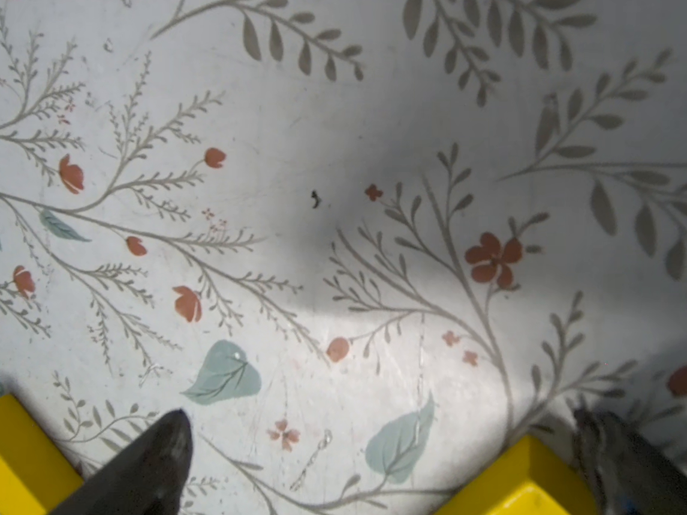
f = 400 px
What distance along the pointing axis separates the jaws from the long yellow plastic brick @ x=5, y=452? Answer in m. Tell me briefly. Approximately 0.035 m.
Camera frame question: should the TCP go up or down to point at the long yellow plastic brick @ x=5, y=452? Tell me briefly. Down.
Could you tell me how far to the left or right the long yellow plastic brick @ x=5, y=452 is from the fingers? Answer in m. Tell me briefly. Looks like 0.152 m to the left.
